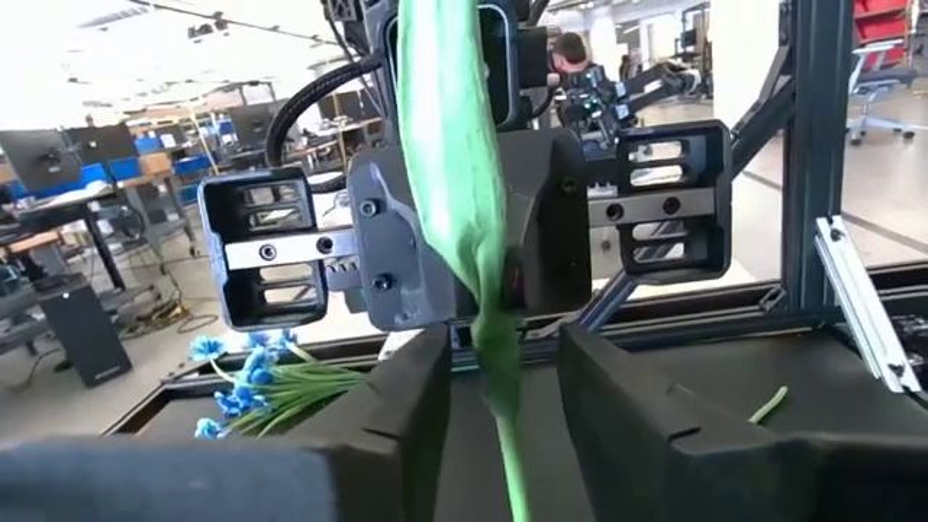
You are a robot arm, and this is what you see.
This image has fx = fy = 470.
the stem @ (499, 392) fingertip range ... 1.1cm.
